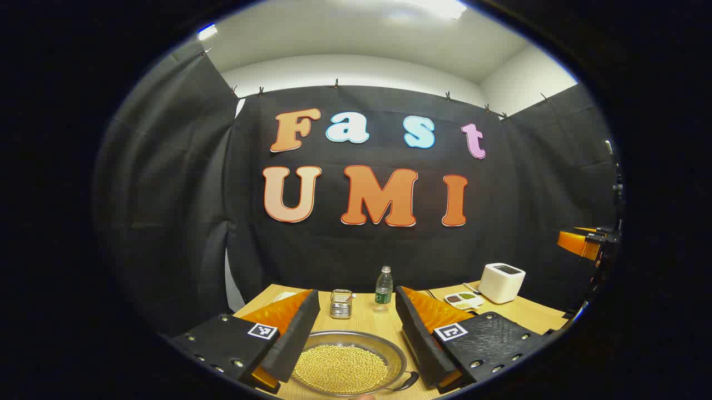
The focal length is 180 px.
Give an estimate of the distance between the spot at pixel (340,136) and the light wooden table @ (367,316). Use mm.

Around 950 mm

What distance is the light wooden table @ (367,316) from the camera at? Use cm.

Around 54.4 cm

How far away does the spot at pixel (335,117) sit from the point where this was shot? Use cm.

Around 86.9 cm

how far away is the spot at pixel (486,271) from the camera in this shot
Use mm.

Around 574 mm

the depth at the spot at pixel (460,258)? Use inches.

Around 33.0 in

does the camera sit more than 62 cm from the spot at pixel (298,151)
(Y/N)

Y

